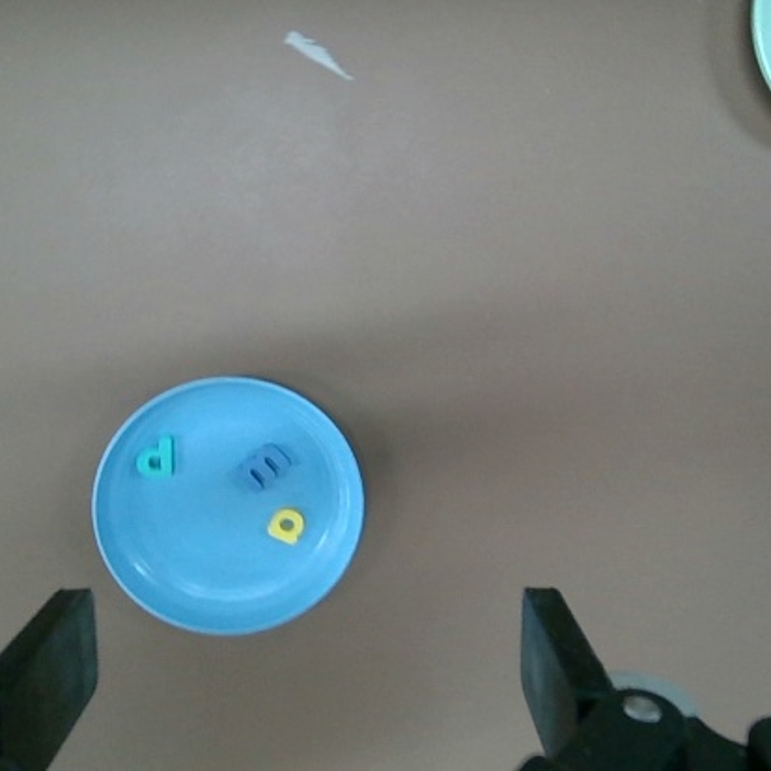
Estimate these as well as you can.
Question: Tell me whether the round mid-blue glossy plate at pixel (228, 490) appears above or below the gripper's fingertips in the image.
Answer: above

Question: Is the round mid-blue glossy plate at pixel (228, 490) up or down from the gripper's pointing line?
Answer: down

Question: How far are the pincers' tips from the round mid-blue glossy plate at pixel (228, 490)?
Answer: 0.402 metres

